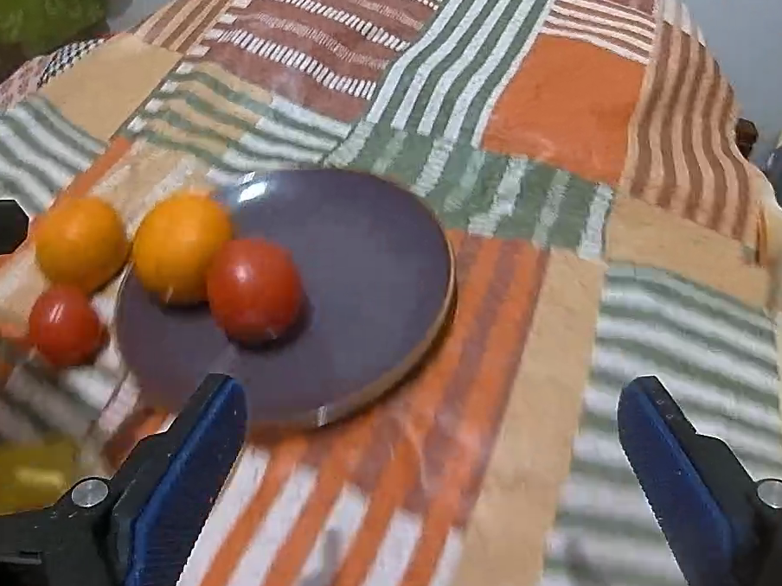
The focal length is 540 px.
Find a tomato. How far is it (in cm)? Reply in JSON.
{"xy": [254, 279], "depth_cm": 24.6}
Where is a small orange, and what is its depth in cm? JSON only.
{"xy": [182, 232], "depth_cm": 26.5}
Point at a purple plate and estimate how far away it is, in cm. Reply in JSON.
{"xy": [374, 260], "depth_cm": 30.0}
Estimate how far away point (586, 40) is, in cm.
49.2
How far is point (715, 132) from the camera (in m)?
0.476
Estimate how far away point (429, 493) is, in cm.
21.1
